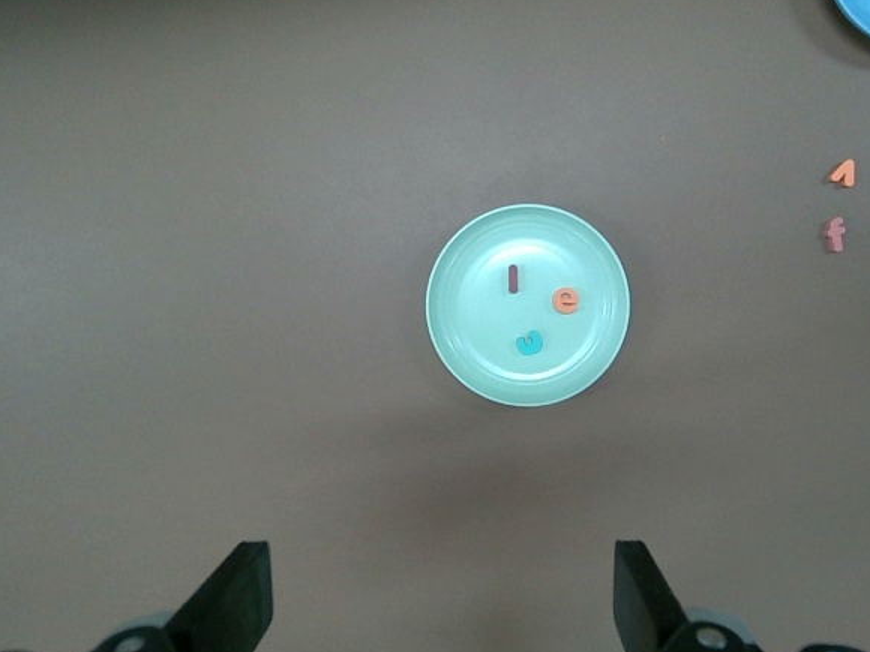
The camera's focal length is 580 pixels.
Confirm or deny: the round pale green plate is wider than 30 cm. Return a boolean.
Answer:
False
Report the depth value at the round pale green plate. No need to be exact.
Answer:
59 cm.
